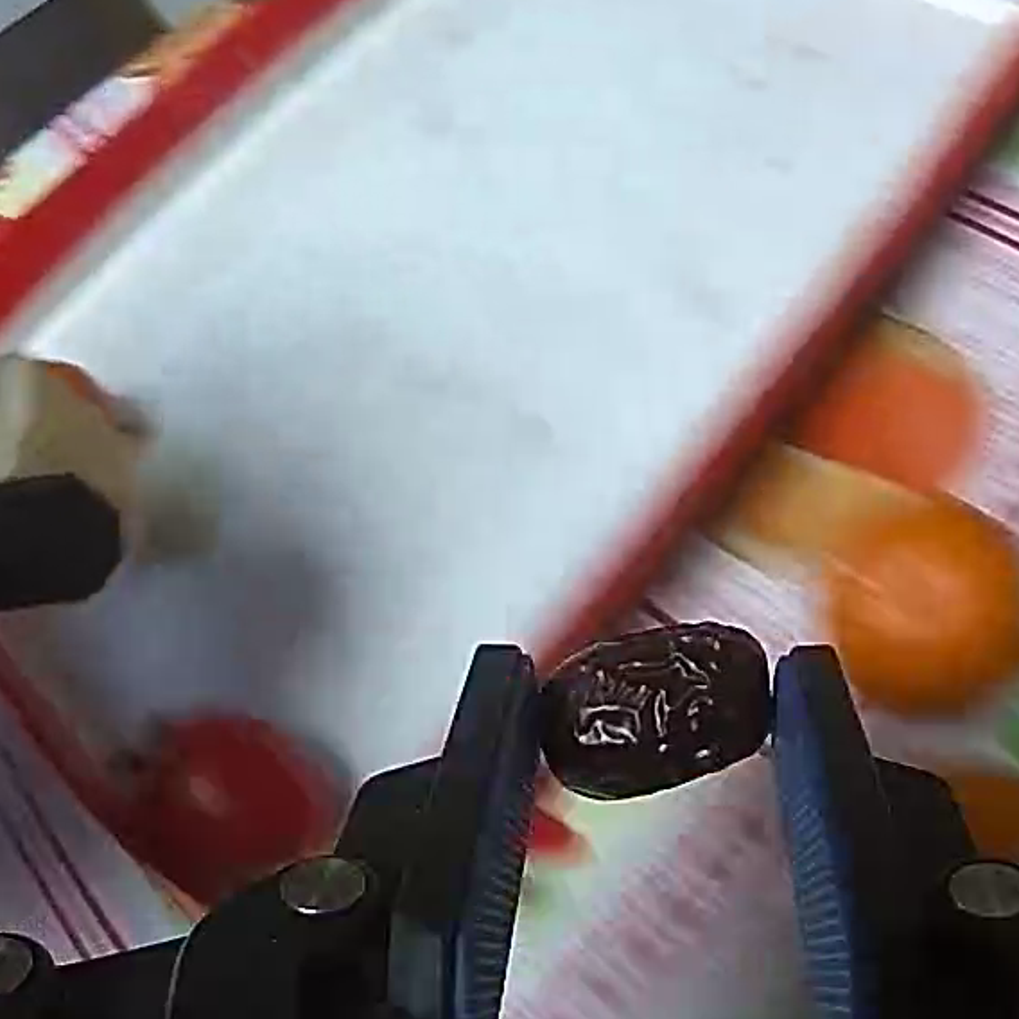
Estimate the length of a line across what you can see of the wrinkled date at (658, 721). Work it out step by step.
Actual size ≈ 1.8 cm
Opposite edges: (638, 630), (674, 788)
Apparent size = √((674 − 638)² + (788 − 630)²) = 162 px
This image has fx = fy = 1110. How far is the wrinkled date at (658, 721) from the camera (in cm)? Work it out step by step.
Distance = focal length × actual size ÷ apparent size = 1110 × 1.8 ÷ 162 = 12.3 cm
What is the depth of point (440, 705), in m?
0.20
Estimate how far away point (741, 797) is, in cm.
17.9
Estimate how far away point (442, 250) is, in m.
0.27
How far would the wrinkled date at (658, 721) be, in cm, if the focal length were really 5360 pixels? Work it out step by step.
Distance = focal length × actual size ÷ apparent size = 5360 × 1.8 ÷ 162 = 59.6 cm
